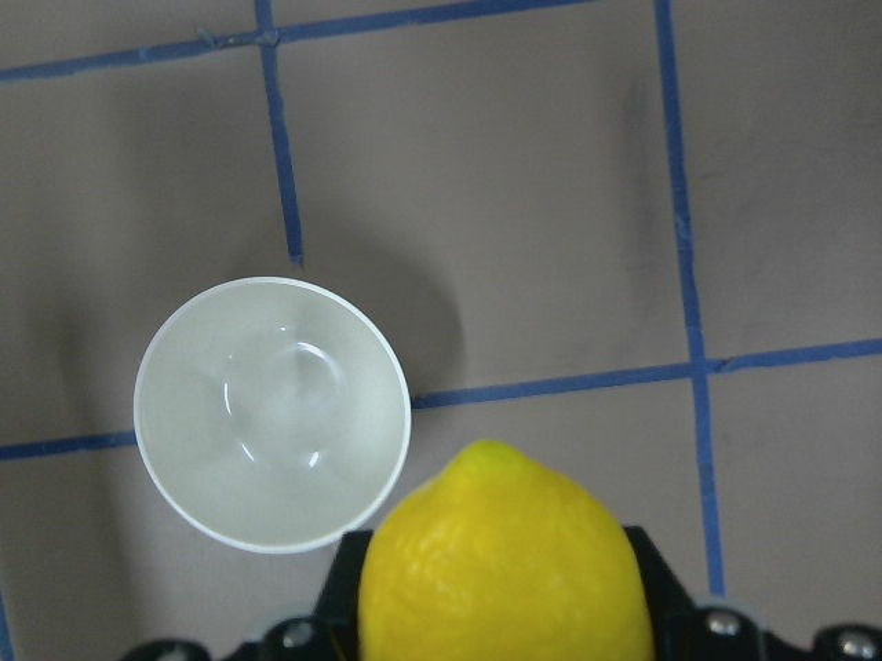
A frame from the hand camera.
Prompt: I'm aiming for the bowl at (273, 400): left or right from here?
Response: left

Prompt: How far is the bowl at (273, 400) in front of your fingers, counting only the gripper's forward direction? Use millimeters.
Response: 253

